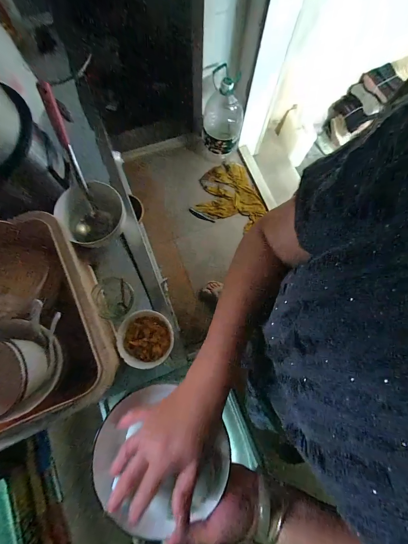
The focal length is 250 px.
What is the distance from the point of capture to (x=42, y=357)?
424mm

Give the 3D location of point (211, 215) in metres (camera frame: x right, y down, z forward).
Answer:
(0.045, -0.345, 1.495)

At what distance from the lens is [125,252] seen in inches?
24.30

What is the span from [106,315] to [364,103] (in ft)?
6.845

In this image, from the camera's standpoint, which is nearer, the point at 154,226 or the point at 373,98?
the point at 154,226

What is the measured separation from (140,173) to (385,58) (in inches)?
67.38

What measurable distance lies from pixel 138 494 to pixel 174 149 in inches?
61.10

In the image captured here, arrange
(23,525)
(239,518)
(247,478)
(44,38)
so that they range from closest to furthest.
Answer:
1. (239,518)
2. (247,478)
3. (23,525)
4. (44,38)

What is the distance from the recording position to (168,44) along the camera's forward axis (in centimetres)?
109.6

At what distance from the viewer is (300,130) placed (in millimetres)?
1632

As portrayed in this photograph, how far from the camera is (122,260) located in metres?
0.619

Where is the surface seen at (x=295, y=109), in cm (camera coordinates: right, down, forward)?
(63.1, -112.1, 168.7)

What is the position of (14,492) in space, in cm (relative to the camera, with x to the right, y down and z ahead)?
(-41.3, 48.0, 53.4)

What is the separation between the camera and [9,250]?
444 millimetres

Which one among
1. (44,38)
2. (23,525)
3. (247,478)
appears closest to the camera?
(247,478)

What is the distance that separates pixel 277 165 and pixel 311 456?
6.030ft

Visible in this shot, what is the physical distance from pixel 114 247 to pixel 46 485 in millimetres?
580

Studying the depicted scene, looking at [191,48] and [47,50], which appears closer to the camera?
[47,50]

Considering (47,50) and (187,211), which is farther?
(187,211)

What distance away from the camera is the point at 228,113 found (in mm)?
1302

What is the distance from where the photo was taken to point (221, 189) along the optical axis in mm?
1527

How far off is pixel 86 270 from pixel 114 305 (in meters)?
0.111

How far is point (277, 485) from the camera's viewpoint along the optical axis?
32.0cm
